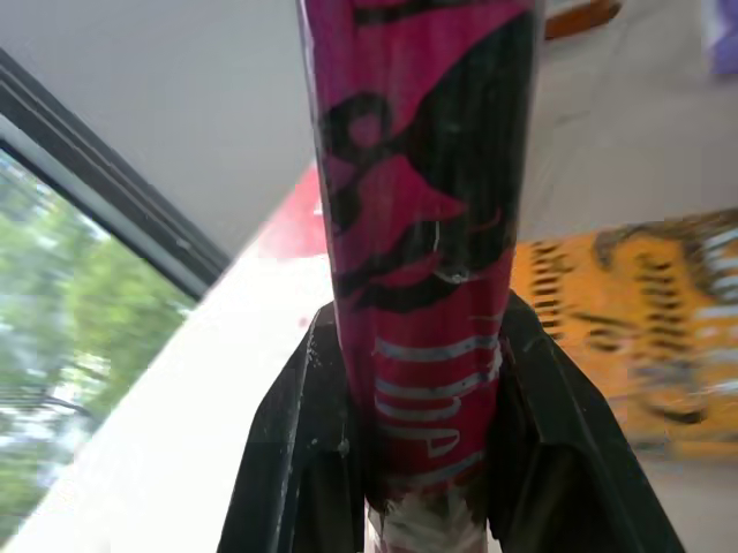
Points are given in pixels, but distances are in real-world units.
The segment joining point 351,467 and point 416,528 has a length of 1.9 cm.
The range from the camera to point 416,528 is 6.7 cm.
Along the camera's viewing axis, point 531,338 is 6.8 cm out.
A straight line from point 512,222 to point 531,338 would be 2.2 cm long.
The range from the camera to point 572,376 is 6.2 cm.
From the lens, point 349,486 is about 5.7 cm away.
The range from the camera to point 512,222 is 5.5 cm.
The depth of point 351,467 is 5.7 cm.
